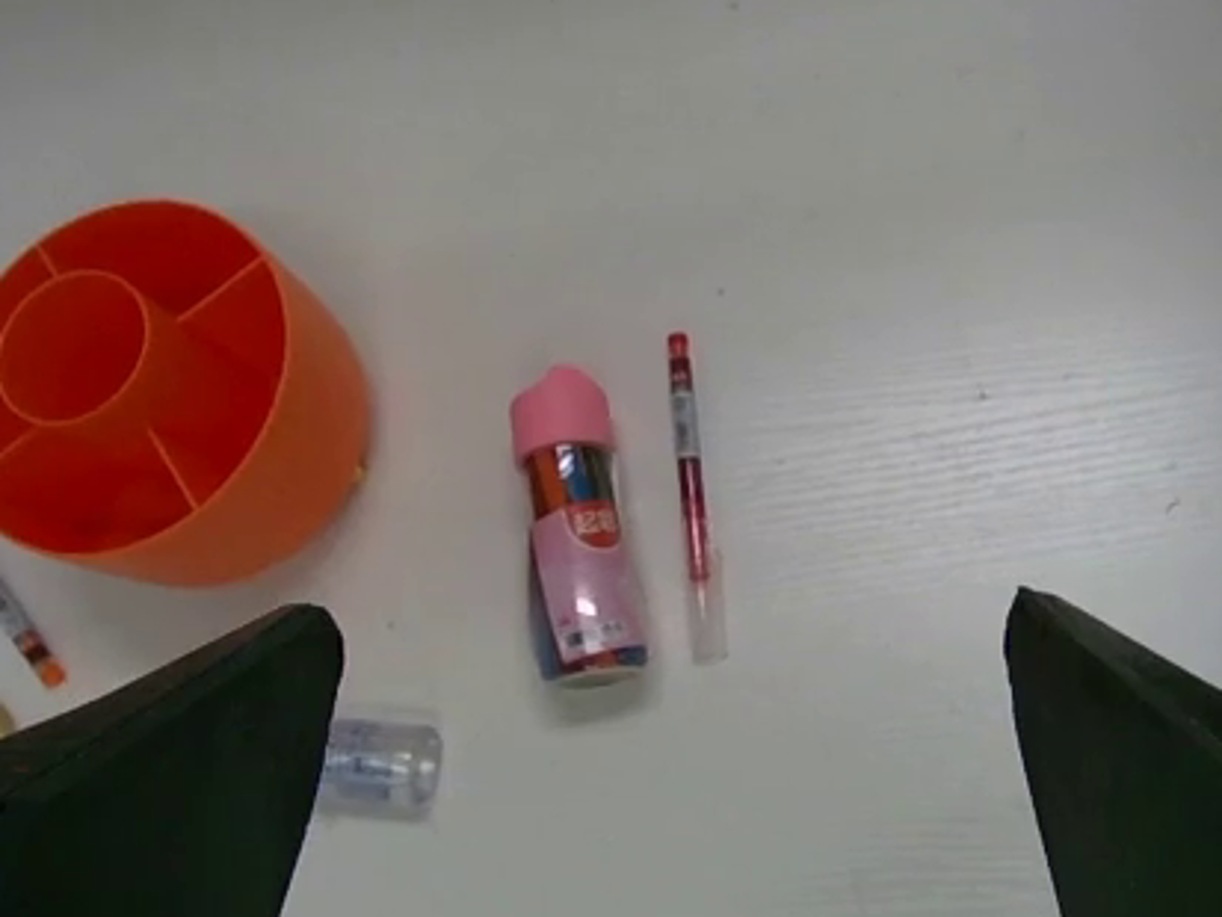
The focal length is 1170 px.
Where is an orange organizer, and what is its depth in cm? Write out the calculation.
Pixel: (155, 412)
Endpoints: (2, 275), (302, 542)
Size in the image = √((302 - 2)² + (542 - 275)²) = 402 px
Real size ≈ 16.1 cm
Depth = focal length · real size / size in the image = 1170 · 16.1 / 402 = 46.9 cm
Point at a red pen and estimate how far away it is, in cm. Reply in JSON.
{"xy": [699, 554], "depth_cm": 48.3}
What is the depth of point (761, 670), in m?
0.470
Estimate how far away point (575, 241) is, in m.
0.542
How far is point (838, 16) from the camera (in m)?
0.555
